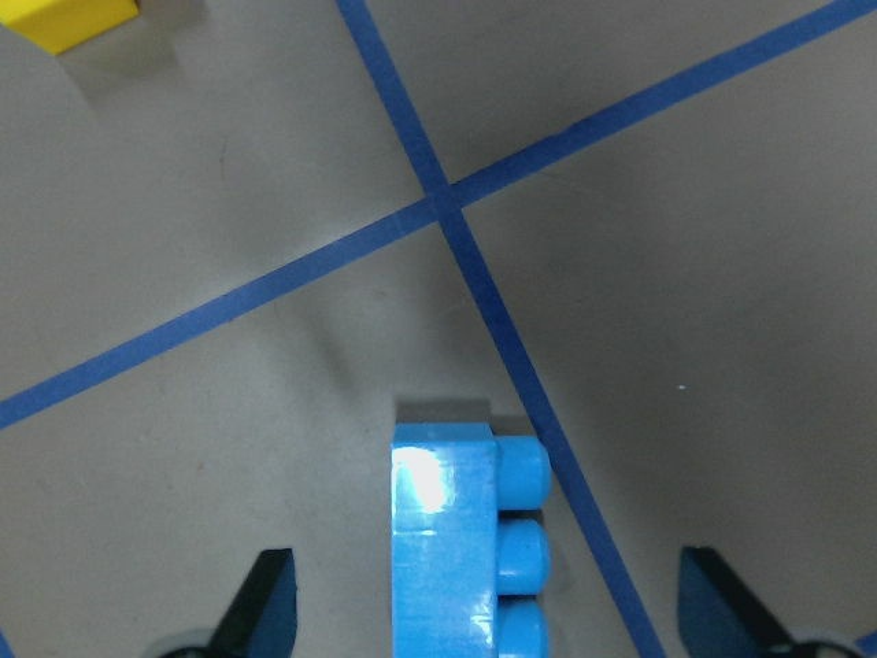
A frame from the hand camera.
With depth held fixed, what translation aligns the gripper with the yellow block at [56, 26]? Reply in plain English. Before approaching the yellow block at [56, 26], the arm must first move 14.8 centimeters to the left and 15.7 centimeters up.
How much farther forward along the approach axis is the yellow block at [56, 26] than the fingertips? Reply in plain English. In the gripper's forward direction, the gap from the tips to the yellow block at [56, 26] measures 7.9 centimeters.
